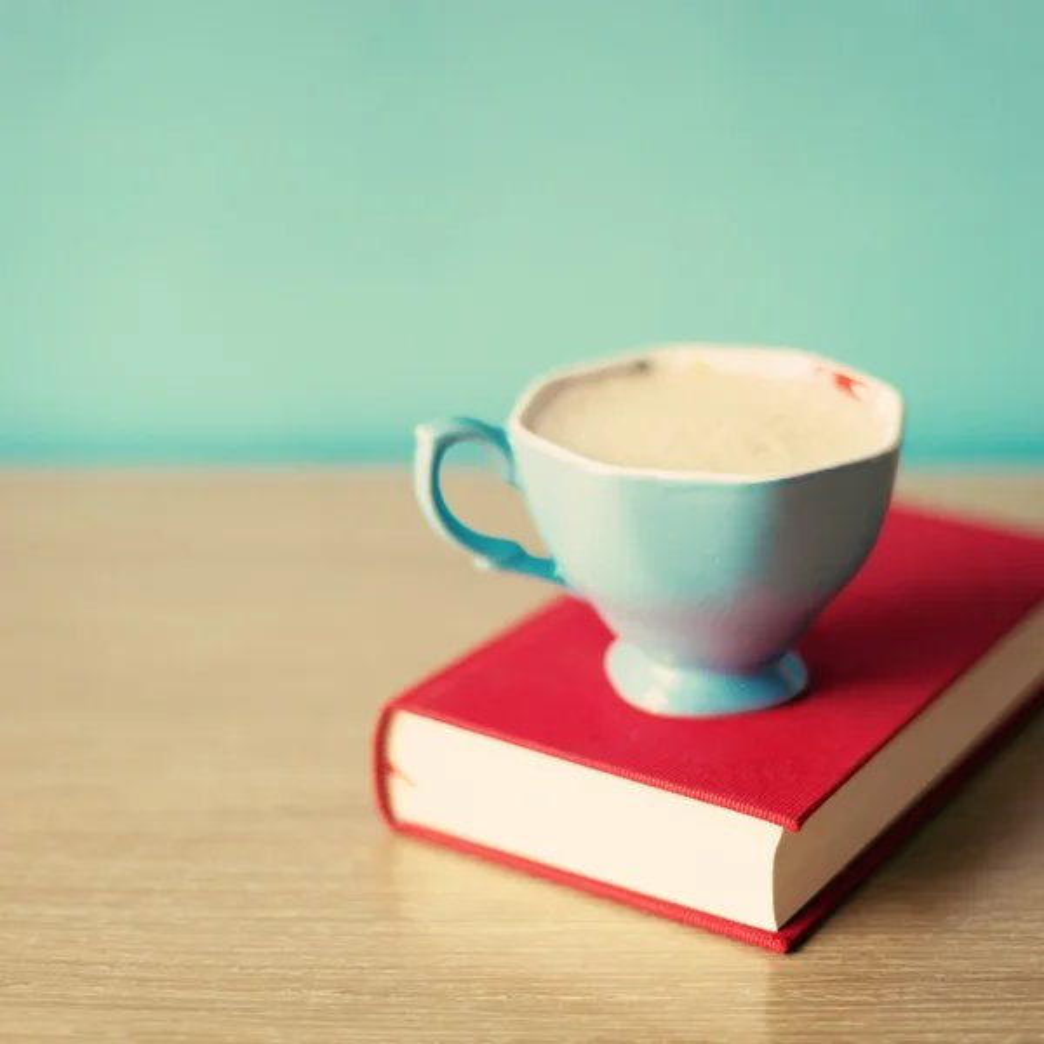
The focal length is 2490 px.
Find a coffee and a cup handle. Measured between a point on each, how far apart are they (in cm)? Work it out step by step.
Coffee: pixel (709, 420), depth ≈ 56.6 cm
Cup handle: pixel (446, 519), depth ≈ 56.6 cm
Offset across the image ≈ 6.4 cm
Depth offset = 56.6 - 56.6 = 0.0 cm
Straight-line distance = √(offset across the image² + depth offset²) = √(6.4² + 0.0²) = 6.4 cm
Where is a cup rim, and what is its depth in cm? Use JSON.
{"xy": [696, 474], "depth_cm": 52.4}
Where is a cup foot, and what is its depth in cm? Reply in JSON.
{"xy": [702, 684], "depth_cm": 56.2}
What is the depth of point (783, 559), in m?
0.533
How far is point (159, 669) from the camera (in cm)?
66.3
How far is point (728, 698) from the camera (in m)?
0.561
